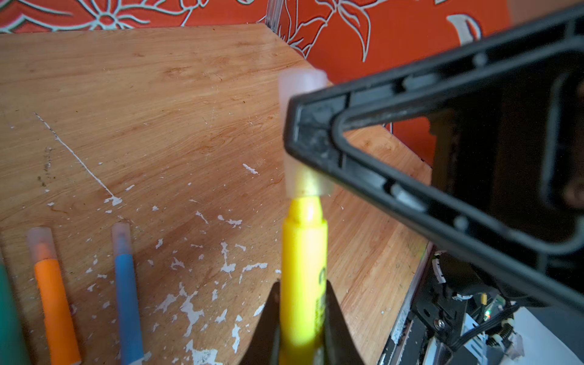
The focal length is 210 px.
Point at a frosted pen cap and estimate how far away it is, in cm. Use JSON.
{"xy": [120, 228], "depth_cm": 23.0}
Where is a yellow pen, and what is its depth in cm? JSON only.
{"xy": [301, 323], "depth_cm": 6.3}
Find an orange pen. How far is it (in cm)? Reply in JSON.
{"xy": [64, 349], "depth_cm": 17.1}
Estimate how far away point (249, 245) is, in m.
0.273
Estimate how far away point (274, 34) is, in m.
0.644
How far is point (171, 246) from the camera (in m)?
0.244
